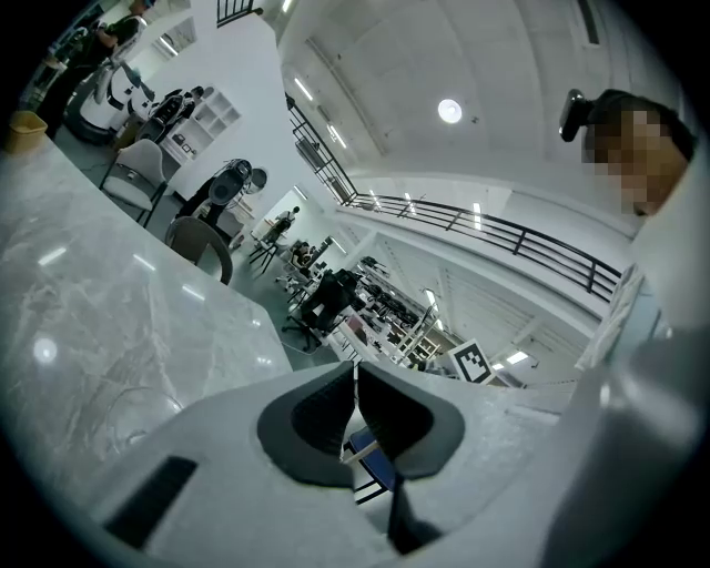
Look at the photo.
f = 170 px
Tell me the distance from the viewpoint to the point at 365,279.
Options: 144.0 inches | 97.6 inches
144.0 inches
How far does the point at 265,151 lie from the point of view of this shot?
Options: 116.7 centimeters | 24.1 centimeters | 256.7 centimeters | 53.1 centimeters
256.7 centimeters
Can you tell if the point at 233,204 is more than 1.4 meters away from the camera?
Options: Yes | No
Yes
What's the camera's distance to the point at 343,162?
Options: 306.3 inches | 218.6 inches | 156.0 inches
218.6 inches
